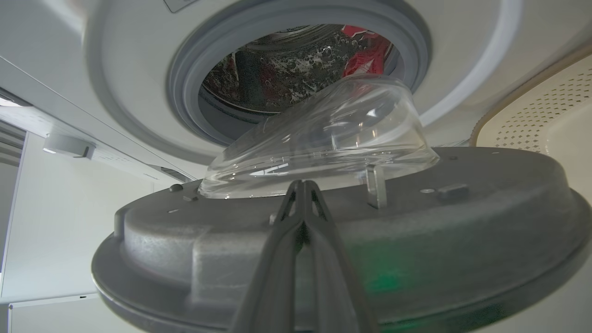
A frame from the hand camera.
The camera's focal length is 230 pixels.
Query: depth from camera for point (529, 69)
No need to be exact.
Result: 0.25 m
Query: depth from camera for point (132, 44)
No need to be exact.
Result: 0.17 m
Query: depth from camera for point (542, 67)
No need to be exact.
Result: 0.24 m
